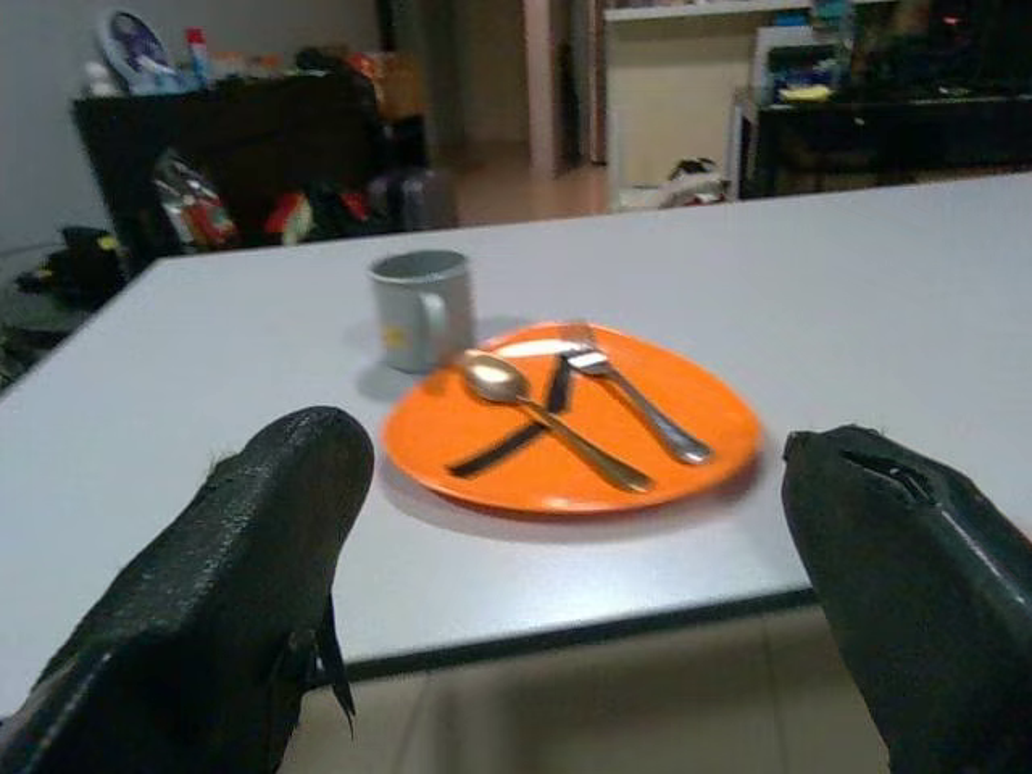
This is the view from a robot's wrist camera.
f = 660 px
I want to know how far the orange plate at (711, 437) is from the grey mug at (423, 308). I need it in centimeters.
approximately 20.7 cm
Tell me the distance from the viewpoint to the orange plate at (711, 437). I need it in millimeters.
approximately 391 mm
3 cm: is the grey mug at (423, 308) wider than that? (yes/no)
yes
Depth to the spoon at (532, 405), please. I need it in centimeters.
approximately 42.1 cm
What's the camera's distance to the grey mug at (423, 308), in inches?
approximately 17.8 in
